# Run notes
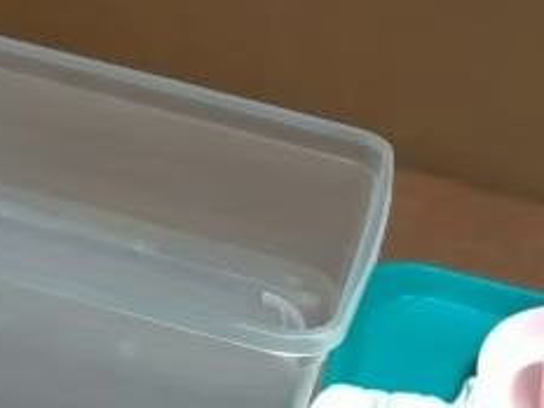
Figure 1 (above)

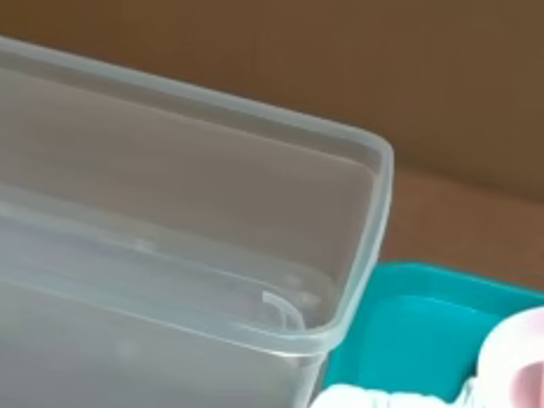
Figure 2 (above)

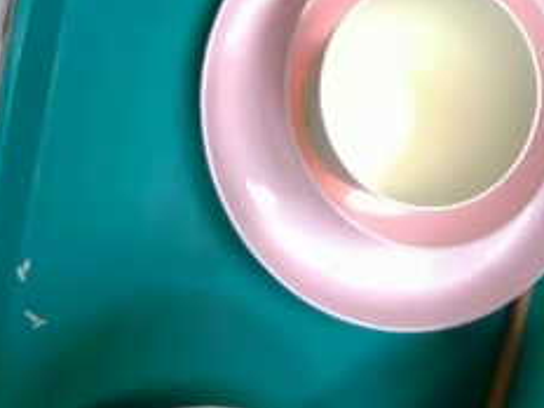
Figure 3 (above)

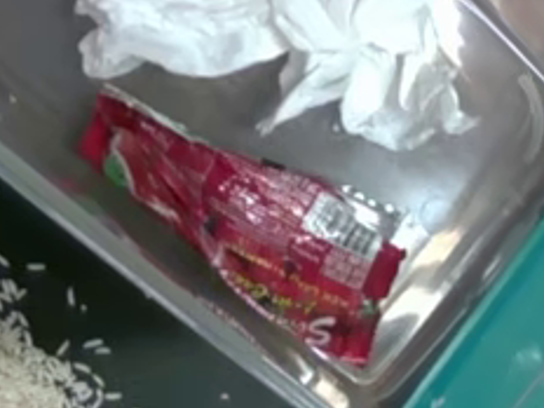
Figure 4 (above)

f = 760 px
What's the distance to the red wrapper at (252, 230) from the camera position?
About 0.299 m.

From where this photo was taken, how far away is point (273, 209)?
About 0.302 m.

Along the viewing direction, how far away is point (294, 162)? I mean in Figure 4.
About 0.312 m.

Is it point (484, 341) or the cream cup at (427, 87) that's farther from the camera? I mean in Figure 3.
Point (484, 341).

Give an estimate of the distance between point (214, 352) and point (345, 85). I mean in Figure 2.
About 0.399 m.

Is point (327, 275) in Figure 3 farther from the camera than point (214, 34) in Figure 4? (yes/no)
Yes.

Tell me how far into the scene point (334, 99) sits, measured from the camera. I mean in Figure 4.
About 0.310 m.

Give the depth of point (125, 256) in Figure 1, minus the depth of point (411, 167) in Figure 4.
0.114 m.

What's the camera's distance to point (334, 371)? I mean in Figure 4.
About 0.316 m.

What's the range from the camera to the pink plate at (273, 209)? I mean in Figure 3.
About 0.318 m.

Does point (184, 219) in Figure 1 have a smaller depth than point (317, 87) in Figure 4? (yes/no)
No.

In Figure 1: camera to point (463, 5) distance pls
About 0.561 m.

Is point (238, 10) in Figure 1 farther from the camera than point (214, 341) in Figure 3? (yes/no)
Yes.

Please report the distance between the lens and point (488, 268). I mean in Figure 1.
About 0.495 m.

